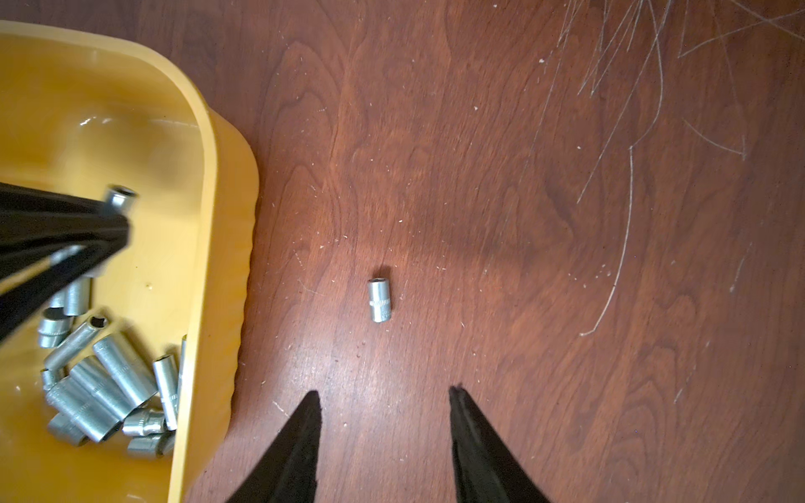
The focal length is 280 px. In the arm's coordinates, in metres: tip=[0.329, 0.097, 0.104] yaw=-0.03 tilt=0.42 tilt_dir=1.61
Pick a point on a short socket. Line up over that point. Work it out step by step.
Short socket: pixel (379, 301)
Where the gripper would land: (396, 322)
Offset right in the image ≈ -0.012 m
Offset up in the image ≈ 0.017 m
Image right, in the arm's axes = (cos(yaw), sin(yaw)) = (cos(-0.03), sin(-0.03)) = (1.000, -0.030)
Image up, in the arm's axes = (-sin(yaw), cos(yaw)) = (0.030, 1.000)
Move = offset right × image right + offset up × image up = -0.012 × (1.000, -0.030) + 0.017 × (0.030, 1.000) = (-0.011, 0.017) m
New position = tip + move = (0.329, 0.097) + (-0.011, 0.017) = (0.318, 0.114) m
Length of the move = √((-0.011)² + 0.017²) = 0.02025 m
Lined up to begin with (within 0.02 m)? 0.02025 ≥ 0.02, so no
